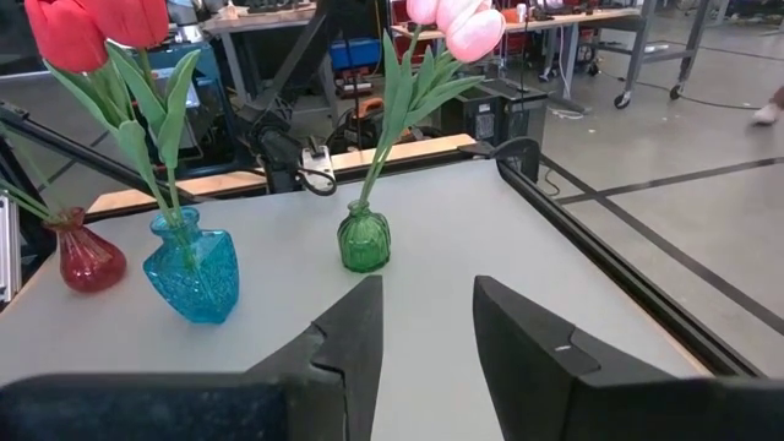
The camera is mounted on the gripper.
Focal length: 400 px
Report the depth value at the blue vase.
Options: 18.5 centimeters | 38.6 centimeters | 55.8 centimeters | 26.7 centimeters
38.6 centimeters

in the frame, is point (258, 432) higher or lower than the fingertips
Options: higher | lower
lower

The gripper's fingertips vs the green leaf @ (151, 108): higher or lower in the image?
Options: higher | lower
lower

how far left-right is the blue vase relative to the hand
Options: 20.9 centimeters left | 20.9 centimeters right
20.9 centimeters left

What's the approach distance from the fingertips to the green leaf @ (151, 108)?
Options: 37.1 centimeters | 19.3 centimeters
19.3 centimeters

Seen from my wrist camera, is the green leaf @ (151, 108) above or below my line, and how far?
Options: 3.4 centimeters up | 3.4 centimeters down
3.4 centimeters up

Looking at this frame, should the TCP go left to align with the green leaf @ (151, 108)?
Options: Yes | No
Yes

